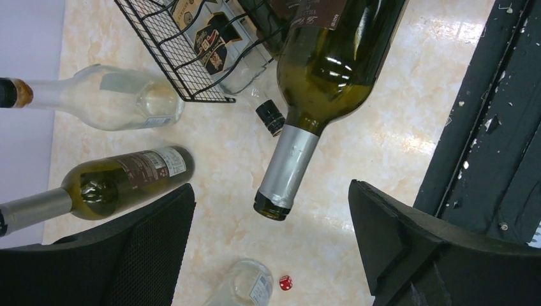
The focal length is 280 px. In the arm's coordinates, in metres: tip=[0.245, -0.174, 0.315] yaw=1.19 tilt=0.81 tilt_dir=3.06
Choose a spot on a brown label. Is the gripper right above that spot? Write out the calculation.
Brown label: pixel (318, 12)
Where the gripper would land: (294, 174)
Gap right in the picture ≈ 0.016 m
Gap up in the picture ≈ 0.105 m
Picture right, in the arm's axes = (cos(yaw), sin(yaw)) = (cos(1.19), sin(1.19)) = (0.372, 0.928)
Picture up, in the arm's axes = (-sin(yaw), cos(yaw)) = (-0.928, 0.372)
Move = gap right * picture right + gap up * picture up = 0.016 * (0.372, 0.928) + 0.105 * (-0.928, 0.372) = (-0.091, 0.054) m
Goal = tip + move = (0.245, -0.174) + (-0.091, 0.054) = (0.154, -0.120) m
Distance to move = sqrt((-0.091)^2 + 0.054^2) = 0.106 m
Lined up (within 0.02 m)? 0.106 >= 0.02, so no
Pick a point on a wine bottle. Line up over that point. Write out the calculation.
Wine bottle: pixel (118, 99)
Where the gripper would land: (294, 174)
Gap right in the picture ≈ -0.260 m
Gap up in the picture ≈ 0.066 m
Picture right, in the arm's axes = (cos(yaw), sin(yaw)) = (cos(1.19), sin(1.19)) = (0.372, 0.928)
Picture up, in the arm's axes = (-sin(yaw), cos(yaw)) = (-0.928, 0.372)
Move = gap right * picture right + gap up * picture up = -0.260 * (0.372, 0.928) + 0.066 * (-0.928, 0.372) = (-0.158, -0.217) m
Goal = tip + move = (0.245, -0.174) + (-0.158, -0.217) = (0.087, -0.391) m
Distance to move = sqrt((-0.158)^2 + (-0.217)^2) = 0.268 m
Lined up before moving (within 0.02 m)? 0.268 >= 0.02, so no
